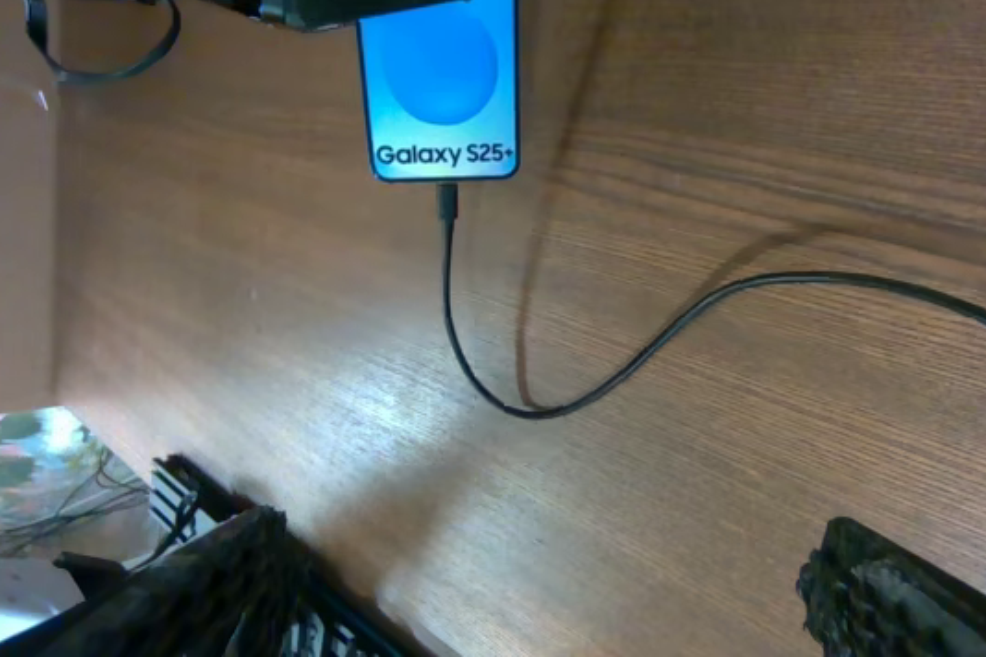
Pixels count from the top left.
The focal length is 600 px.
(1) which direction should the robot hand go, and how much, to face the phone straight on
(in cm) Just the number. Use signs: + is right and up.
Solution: (-5.8, 7.1)
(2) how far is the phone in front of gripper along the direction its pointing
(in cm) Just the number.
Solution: 23.8
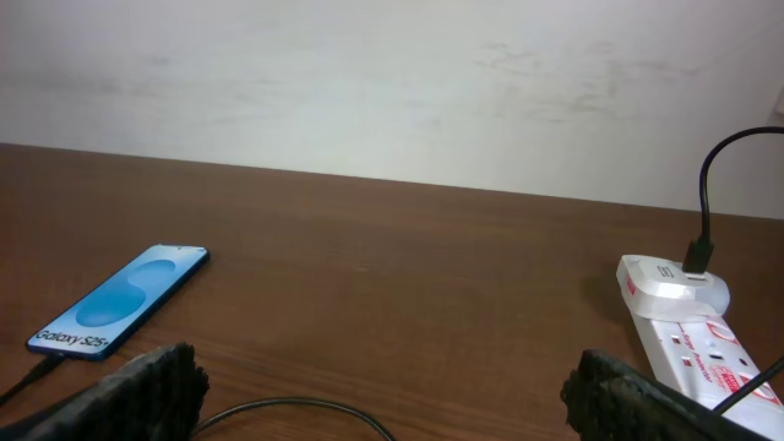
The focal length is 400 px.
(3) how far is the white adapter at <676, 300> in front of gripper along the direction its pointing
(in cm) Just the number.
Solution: 19.3
